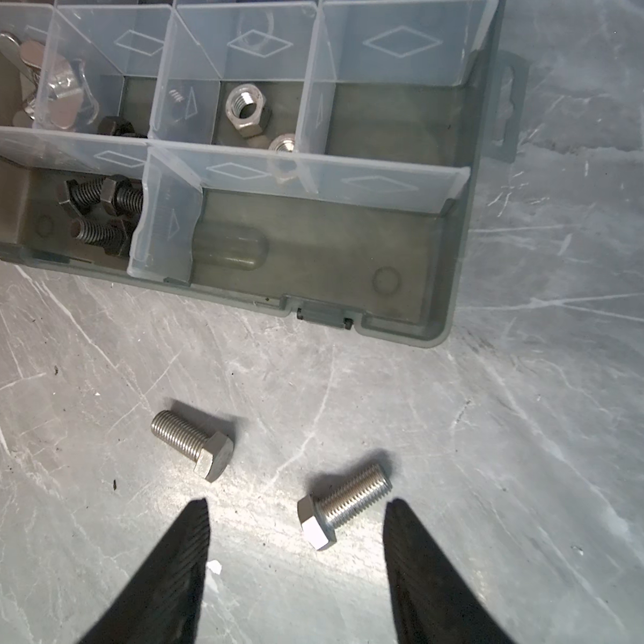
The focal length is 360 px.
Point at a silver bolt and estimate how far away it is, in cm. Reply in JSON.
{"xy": [323, 515], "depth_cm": 18.9}
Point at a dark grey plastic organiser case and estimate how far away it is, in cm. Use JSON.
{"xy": [323, 231], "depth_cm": 21.0}
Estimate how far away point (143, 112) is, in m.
0.241
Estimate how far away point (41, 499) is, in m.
0.253
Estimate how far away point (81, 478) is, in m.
0.246
